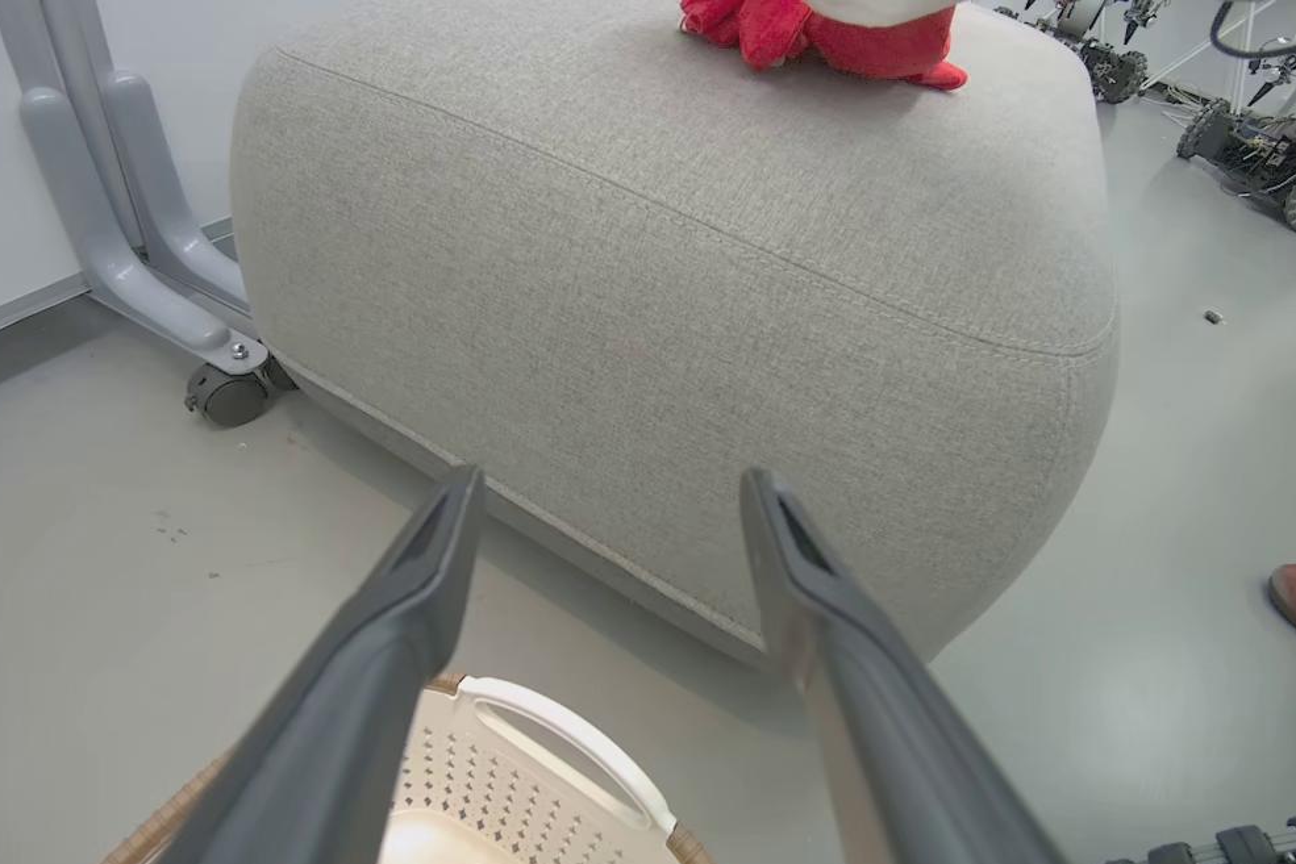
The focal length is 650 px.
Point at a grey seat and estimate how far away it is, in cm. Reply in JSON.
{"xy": [672, 262], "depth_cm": 30.3}
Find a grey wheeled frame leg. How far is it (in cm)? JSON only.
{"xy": [86, 200], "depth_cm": 54.2}
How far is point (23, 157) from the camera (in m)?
0.499
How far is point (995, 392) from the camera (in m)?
0.275
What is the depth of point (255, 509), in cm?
52.7
